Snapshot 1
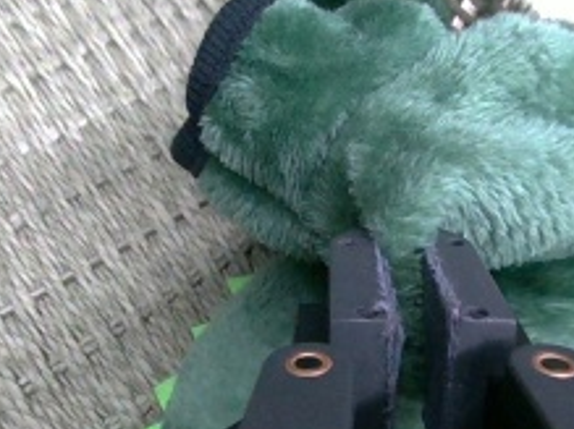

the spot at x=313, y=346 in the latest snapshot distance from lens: 7 centimetres
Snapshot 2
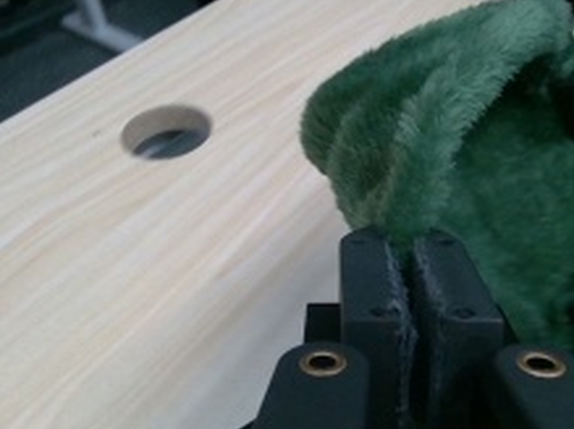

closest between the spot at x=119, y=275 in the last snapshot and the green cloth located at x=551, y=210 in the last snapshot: the green cloth located at x=551, y=210 in the last snapshot
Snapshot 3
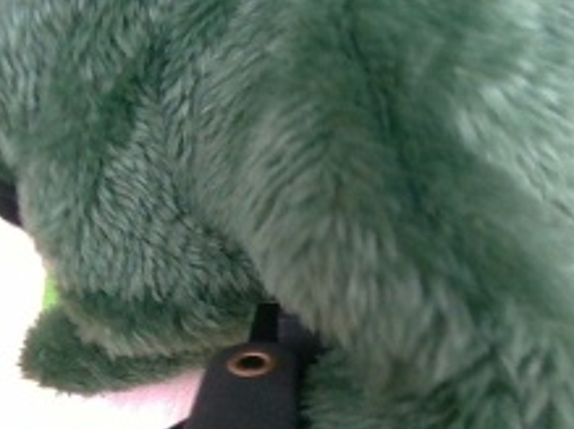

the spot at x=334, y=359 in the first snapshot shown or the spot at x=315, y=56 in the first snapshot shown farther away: the spot at x=315, y=56 in the first snapshot shown
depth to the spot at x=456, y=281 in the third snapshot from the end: 9 centimetres
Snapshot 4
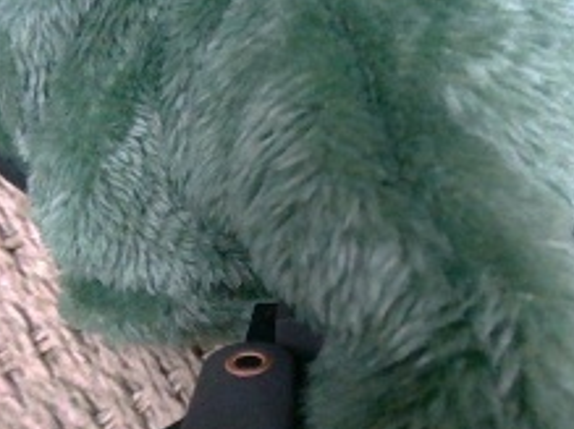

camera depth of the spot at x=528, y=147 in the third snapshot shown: 7 centimetres
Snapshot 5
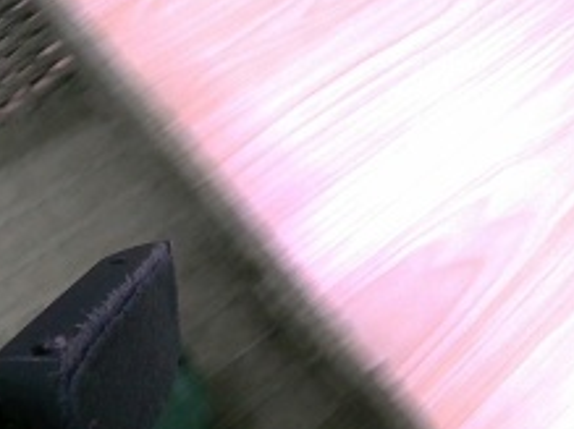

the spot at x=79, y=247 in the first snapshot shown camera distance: 21 centimetres
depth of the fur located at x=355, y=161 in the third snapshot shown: 7 centimetres
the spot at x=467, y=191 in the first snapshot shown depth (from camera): 10 centimetres
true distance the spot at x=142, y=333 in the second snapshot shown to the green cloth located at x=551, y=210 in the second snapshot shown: 16 centimetres
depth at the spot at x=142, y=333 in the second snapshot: 24 centimetres
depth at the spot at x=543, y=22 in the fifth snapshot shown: 35 centimetres
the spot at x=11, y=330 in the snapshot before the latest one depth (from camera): 16 centimetres
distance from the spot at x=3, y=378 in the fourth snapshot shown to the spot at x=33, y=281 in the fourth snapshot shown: 3 centimetres
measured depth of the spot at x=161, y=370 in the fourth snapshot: 15 centimetres
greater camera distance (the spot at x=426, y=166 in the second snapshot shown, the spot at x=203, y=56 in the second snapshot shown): the spot at x=203, y=56 in the second snapshot shown
